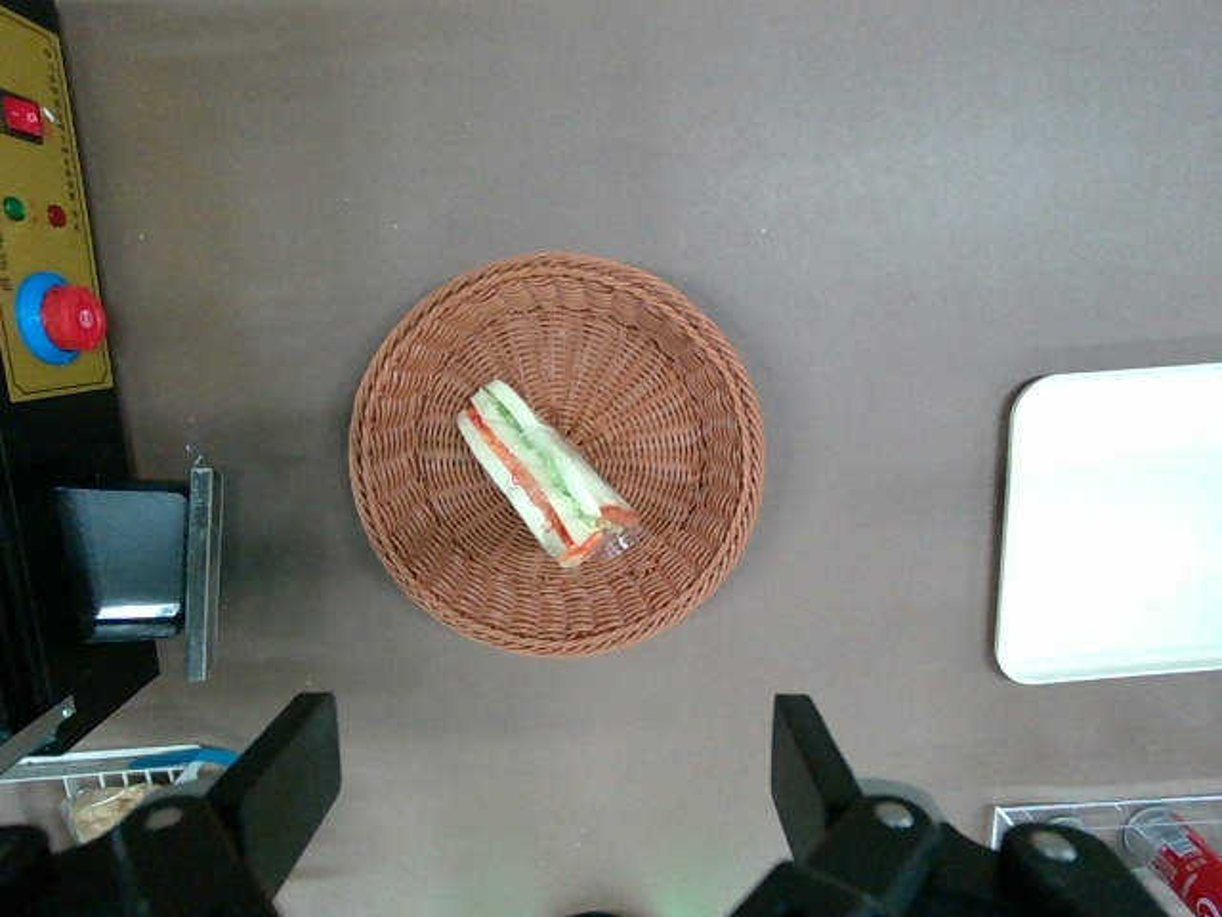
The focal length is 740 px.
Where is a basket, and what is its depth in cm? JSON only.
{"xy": [411, 516], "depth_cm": 55.8}
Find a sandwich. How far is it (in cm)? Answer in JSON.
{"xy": [545, 474], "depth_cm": 48.4}
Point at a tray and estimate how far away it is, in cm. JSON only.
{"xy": [1117, 526], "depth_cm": 60.0}
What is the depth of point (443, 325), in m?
0.513
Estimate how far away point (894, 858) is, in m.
0.095
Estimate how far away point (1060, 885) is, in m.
0.089
